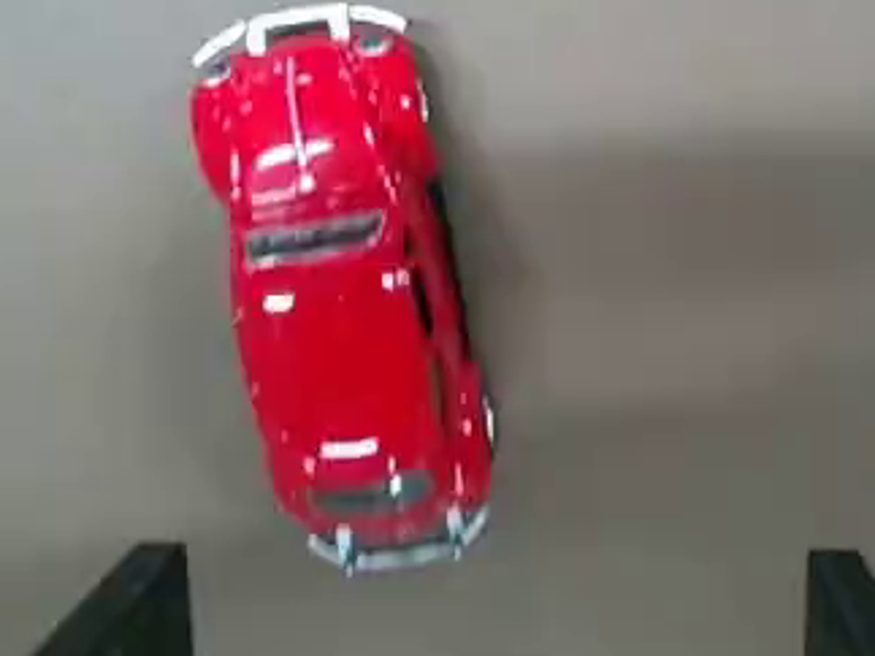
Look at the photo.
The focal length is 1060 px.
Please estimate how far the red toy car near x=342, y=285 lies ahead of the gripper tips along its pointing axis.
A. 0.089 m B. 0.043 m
B
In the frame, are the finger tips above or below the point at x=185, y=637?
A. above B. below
A
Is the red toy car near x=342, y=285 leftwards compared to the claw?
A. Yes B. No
A
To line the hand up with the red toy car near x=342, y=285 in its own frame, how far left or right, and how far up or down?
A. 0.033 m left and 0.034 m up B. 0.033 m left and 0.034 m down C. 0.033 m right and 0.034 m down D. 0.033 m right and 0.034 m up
A
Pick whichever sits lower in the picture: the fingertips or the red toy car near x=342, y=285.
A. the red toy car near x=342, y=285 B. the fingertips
B
